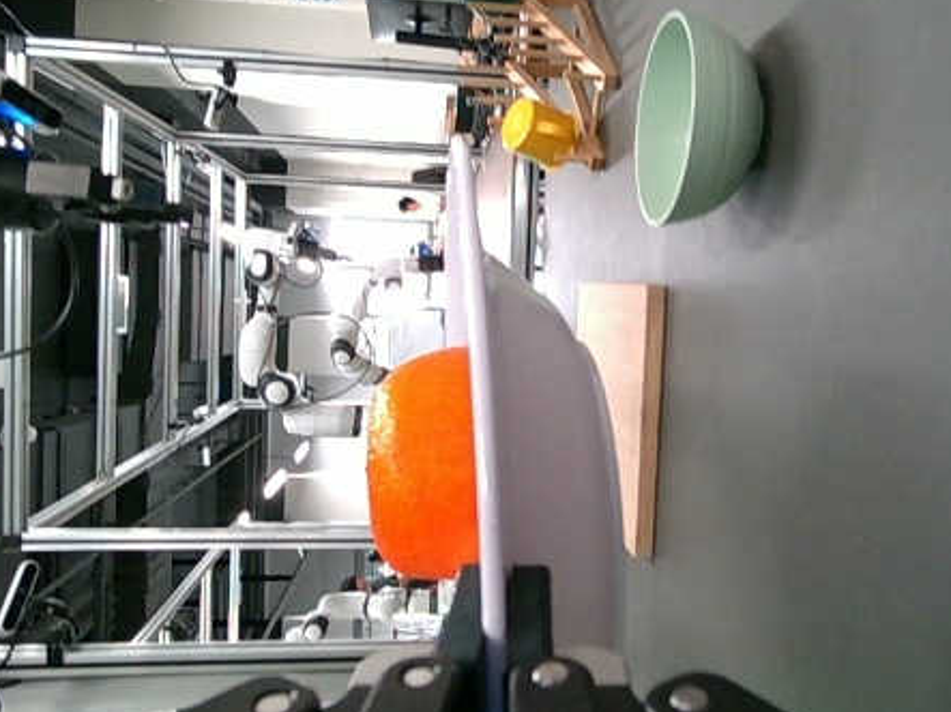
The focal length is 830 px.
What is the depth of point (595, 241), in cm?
102.3
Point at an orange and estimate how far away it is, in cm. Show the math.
Position in the image: (428, 466)
Edge pixels: (414, 359), (427, 580)
Span in pixels = sqrt((427 - 414)**2 + (580 - 359)**2) = 221 px
Real span ~ 5.7 cm
Depth = focal length * real span / span in pixels = 830 * 5.7 / 221 = 21.4 cm
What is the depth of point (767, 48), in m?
0.506
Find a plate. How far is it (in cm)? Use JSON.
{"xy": [559, 438], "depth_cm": 18.7}
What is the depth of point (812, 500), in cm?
42.9
